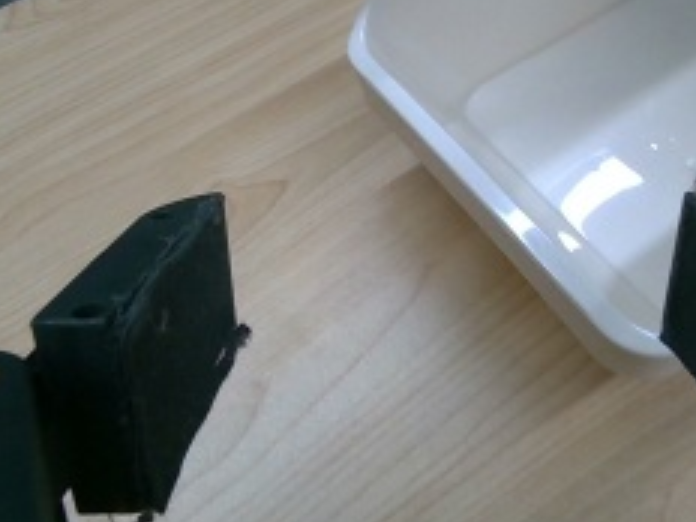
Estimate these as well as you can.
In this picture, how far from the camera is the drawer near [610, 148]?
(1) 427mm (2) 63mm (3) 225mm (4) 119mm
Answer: (3) 225mm
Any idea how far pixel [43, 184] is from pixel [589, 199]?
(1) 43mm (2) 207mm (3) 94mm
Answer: (2) 207mm
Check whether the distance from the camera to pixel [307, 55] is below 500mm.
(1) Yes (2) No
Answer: (1) Yes
